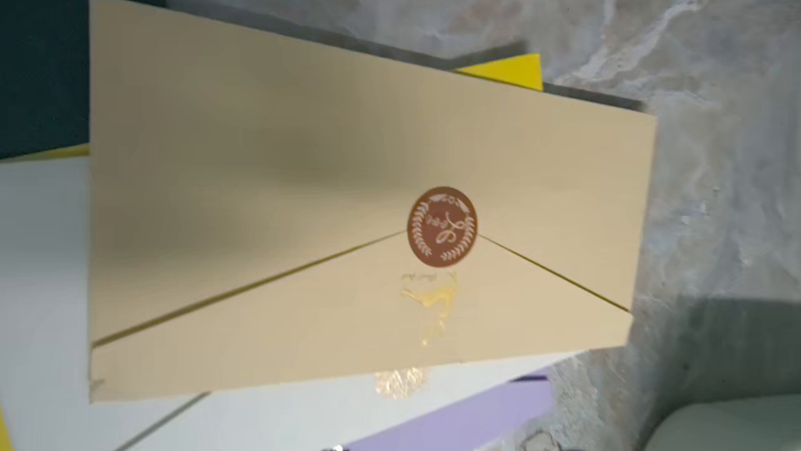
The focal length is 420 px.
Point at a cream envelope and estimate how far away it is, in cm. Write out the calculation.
Pixel: (348, 212)
Edges: (91, 197), (645, 200)
Apparent span = √((645 - 91)² + (200 - 197)²) = 554 px
True span ≈ 22.4 cm
Distance from the camera = focal length · true span / apparent span = 420 · 22.4 / 554 = 17.0 cm
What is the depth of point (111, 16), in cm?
12.3
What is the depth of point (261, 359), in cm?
15.1
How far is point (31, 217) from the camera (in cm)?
12.2
